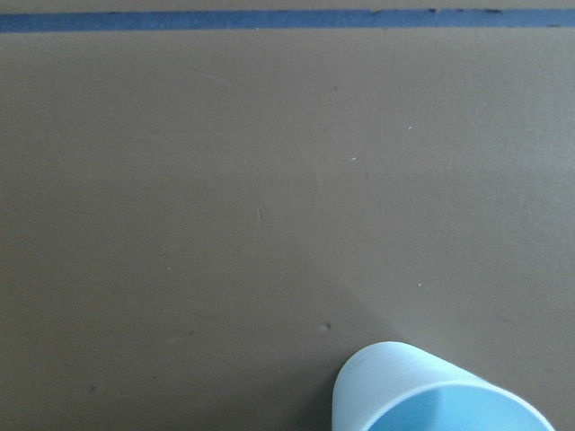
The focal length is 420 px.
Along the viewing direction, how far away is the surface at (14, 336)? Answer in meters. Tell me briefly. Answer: The surface at (14, 336) sits 0.209 m from the camera.
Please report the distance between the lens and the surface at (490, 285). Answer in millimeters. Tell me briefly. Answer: The estimated depth of the surface at (490, 285) from the camera is 215 mm.
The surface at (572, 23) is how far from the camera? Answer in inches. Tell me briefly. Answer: Seen from the camera, the surface at (572, 23) lies at a depth of 8.6 in.
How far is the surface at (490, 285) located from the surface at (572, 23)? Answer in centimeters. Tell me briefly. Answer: The distance from the surface at (490, 285) to the surface at (572, 23) is 14.5 cm.
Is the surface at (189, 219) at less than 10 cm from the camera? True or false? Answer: false
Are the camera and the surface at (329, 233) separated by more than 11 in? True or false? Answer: false
